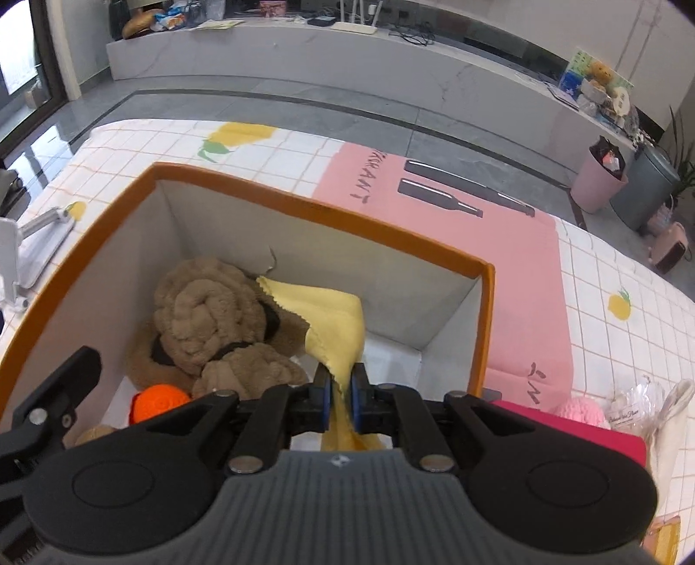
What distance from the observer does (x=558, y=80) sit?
1069 mm

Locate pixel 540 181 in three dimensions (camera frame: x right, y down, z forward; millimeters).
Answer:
(800, -447, 1088)

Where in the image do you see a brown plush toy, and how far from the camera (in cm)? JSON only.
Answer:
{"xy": [209, 313], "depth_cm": 18.7}

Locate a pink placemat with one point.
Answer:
(456, 244)

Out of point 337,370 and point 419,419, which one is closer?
point 419,419

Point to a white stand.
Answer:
(26, 248)

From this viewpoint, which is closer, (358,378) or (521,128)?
(358,378)

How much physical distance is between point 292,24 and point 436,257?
1.539m

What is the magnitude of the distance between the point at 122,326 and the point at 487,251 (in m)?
0.327

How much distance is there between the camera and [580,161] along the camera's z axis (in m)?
1.135

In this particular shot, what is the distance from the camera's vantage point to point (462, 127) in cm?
121.6

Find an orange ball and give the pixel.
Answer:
[161, 404]

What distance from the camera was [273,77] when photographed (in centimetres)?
129.8

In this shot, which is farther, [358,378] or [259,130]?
[259,130]

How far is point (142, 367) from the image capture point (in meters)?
0.196

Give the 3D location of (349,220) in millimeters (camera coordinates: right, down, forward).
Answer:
(4, -36, 163)

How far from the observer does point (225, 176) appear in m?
0.166

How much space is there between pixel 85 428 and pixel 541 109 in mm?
1614

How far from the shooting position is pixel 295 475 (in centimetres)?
5.3

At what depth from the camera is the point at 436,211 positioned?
0.322 m

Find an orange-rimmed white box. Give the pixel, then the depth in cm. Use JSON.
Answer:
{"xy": [304, 202], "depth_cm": 16.3}

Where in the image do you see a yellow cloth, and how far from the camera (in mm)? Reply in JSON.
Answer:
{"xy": [330, 317], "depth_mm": 138}
